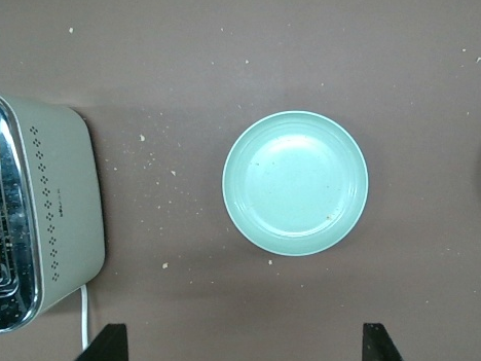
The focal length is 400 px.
To fit around the mint-green plate at (294, 174), the fingers should spread 19.7 cm.
Seen from the camera, the toaster at (34, 146) lies at a depth of 40.9 cm.
